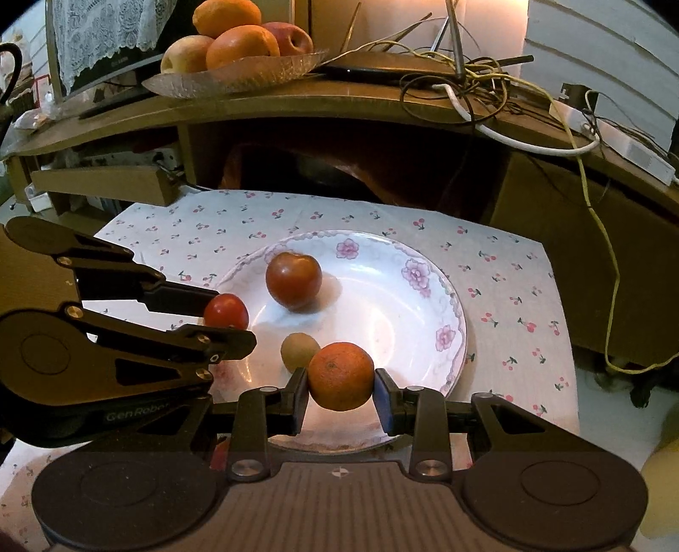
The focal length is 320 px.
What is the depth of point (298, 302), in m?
0.225
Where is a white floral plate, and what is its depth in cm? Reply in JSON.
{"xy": [385, 299], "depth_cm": 24.1}
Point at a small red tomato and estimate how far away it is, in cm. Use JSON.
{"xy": [225, 311], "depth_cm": 17.2}
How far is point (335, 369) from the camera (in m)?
0.139
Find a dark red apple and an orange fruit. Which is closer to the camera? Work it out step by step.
Dark red apple: at (293, 41), depth ≈ 29.0 cm
Orange fruit: at (340, 370), depth ≈ 13.9 cm
Comparison: 13.9 < 29.0
Closer: orange fruit
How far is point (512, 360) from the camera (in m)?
0.209
